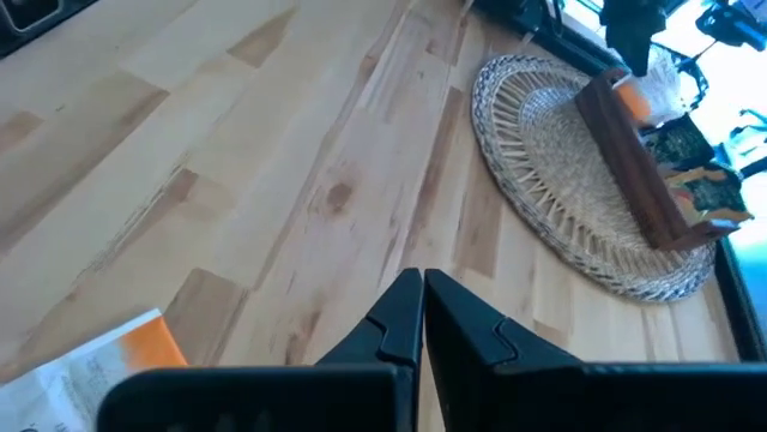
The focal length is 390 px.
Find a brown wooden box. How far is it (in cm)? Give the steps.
Location: (666, 232)
Edges: (585, 87), (700, 244)
Size in pixels = √((700 − 585)² + (244 − 87)²) = 195 px
Physical size ≈ 24.3 cm
Distance = focal length × physical size ÷ size in pixels = 390 × 24.3 ÷ 195 = 48.6 cm
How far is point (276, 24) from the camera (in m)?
0.392
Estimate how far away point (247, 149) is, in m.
0.308
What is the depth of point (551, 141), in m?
0.480
